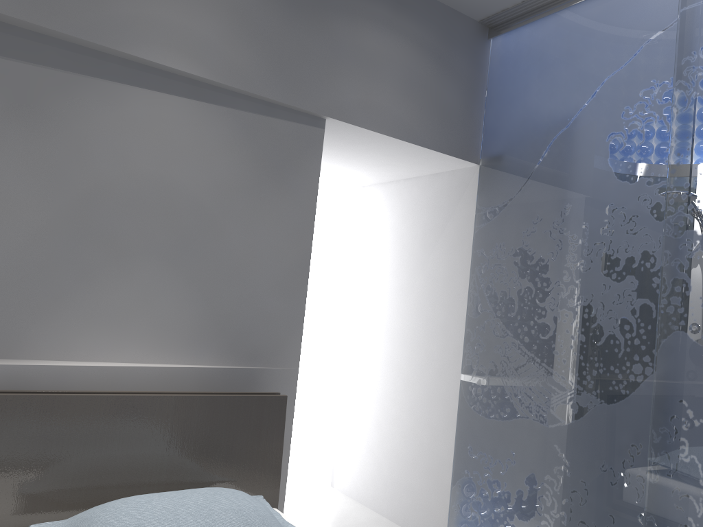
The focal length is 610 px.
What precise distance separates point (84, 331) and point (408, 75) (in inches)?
72.6

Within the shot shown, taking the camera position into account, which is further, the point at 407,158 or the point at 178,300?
the point at 407,158

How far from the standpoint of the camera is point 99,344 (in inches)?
85.3

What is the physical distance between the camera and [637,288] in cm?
239

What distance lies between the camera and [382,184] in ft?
12.9

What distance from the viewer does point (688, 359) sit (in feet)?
7.11

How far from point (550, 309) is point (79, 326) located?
75.9 inches

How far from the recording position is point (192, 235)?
2357 mm

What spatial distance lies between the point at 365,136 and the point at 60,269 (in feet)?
4.85

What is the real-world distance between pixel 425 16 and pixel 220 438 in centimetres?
218

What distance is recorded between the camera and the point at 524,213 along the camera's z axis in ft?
9.53

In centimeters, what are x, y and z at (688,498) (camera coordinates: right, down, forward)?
(117, 82, 211)

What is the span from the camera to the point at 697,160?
7.32ft

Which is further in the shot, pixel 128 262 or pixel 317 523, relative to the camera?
pixel 317 523

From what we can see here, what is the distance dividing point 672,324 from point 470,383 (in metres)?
1.08

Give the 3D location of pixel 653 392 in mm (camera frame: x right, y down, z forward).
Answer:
(1121, 477, 2256)

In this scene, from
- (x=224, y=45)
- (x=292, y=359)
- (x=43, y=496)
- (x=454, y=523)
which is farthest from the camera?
(x=454, y=523)

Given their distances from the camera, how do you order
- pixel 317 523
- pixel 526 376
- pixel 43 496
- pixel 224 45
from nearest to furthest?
pixel 43 496
pixel 224 45
pixel 526 376
pixel 317 523

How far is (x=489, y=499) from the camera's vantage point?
2862 millimetres

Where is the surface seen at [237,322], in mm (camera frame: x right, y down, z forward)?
(-459, 240, 2460)

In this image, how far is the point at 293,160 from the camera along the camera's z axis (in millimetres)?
2602

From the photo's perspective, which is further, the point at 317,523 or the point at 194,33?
the point at 317,523

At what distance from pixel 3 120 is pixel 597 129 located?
2296mm
